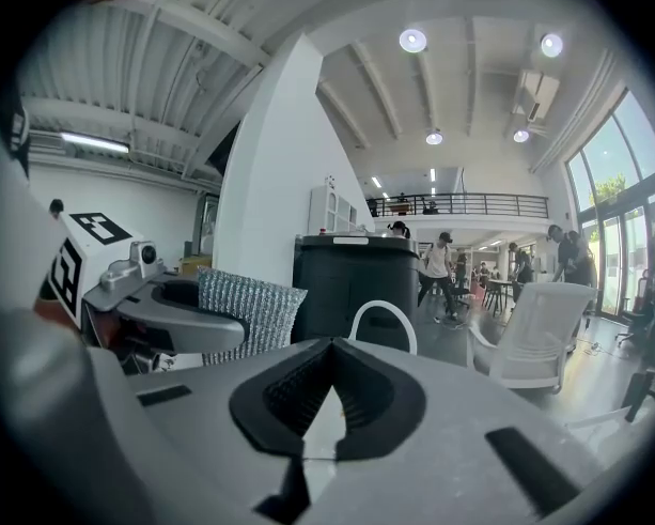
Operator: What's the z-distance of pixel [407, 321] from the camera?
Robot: Approximately 31.8 centimetres.
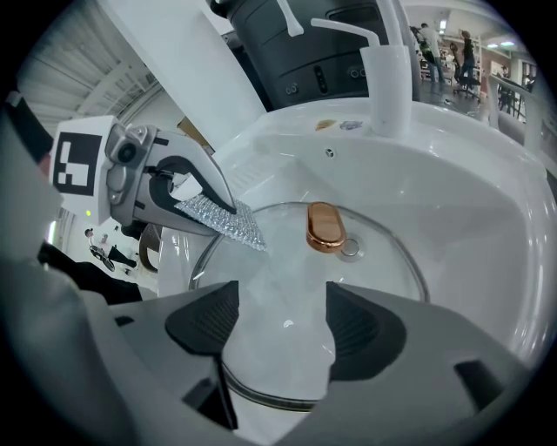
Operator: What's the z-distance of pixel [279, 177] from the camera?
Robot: Approximately 30.8 centimetres.
